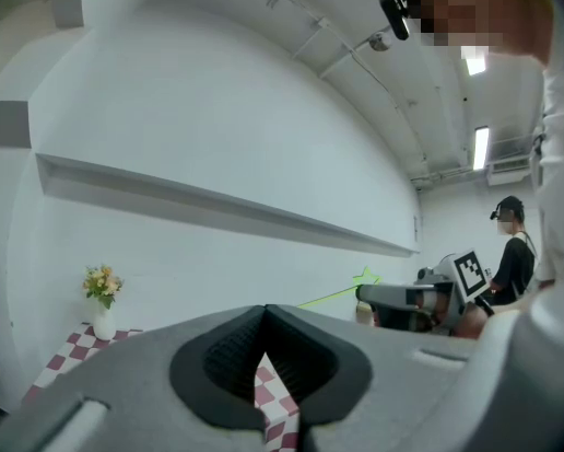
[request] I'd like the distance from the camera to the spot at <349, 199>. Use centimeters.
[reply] 141.1cm.
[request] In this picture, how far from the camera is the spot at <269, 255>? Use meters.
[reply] 1.039m.
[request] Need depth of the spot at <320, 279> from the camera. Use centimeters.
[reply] 132.6cm.
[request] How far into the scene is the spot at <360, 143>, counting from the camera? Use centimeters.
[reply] 174.6cm.
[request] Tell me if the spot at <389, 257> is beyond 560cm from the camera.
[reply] No.
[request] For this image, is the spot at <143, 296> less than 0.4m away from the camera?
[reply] No.
